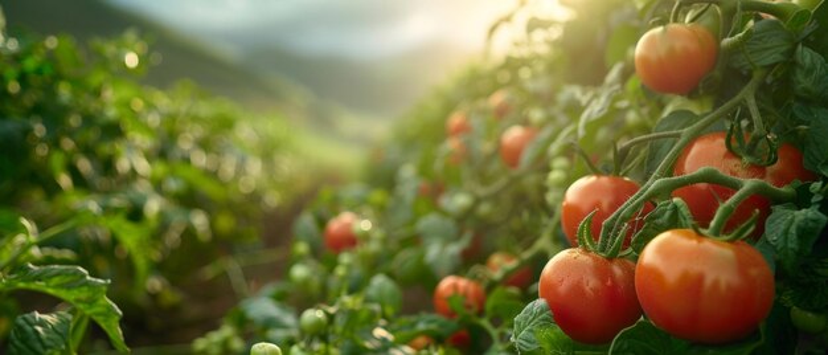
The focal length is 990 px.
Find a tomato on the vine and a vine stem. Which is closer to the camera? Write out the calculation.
Tomato on the vine: at (704, 286), depth ≈ 50.5 cm
Vine stem: at (671, 160), depth ≈ 59.4 cm
Compare the depths: 50.5 < 59.4
Closer to the camera: tomato on the vine
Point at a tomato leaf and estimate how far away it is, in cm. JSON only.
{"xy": [765, 47], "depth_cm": 61.4}
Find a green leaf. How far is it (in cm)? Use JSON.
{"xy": [794, 232], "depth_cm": 52.0}
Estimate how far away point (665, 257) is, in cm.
51.1
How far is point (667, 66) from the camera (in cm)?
63.3
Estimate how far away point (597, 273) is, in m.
0.56
